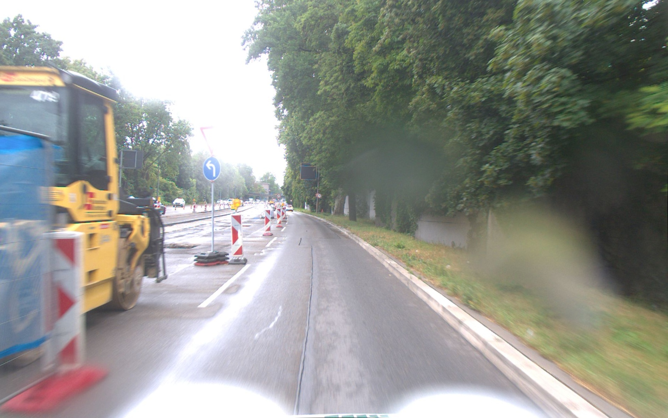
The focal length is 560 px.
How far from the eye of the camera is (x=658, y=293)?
44.9ft

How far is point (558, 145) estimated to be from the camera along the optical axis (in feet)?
31.8

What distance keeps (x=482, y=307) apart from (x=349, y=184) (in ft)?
132

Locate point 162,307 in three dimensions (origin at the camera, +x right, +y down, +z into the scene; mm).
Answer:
(-2707, 1477, 8588)

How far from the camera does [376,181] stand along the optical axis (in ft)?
124

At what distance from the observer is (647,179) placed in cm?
1409

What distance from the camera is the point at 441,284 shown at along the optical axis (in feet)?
33.7

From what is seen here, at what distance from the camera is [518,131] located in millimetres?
10977

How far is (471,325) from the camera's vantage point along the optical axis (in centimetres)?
678

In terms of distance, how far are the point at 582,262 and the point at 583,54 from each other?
810 centimetres

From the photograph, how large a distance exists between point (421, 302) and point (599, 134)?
14.5 feet

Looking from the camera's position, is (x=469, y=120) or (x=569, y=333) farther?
(x=469, y=120)

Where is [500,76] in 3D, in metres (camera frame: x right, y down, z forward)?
(3.60, -2.77, 12.60)

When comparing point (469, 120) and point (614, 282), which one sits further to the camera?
point (614, 282)

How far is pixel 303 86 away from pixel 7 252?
42159mm

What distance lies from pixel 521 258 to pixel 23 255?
47.0ft

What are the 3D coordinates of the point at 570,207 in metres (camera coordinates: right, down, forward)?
(6.19, 0.05, 15.07)

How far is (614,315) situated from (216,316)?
17.5ft

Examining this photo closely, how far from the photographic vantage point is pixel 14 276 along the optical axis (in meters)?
4.18

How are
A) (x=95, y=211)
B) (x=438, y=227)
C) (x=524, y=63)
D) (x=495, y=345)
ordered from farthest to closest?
(x=438, y=227) → (x=524, y=63) → (x=95, y=211) → (x=495, y=345)

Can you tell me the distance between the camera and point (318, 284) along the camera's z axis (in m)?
11.2

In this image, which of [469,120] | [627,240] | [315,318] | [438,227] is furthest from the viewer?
[438,227]

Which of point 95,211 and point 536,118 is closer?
point 95,211
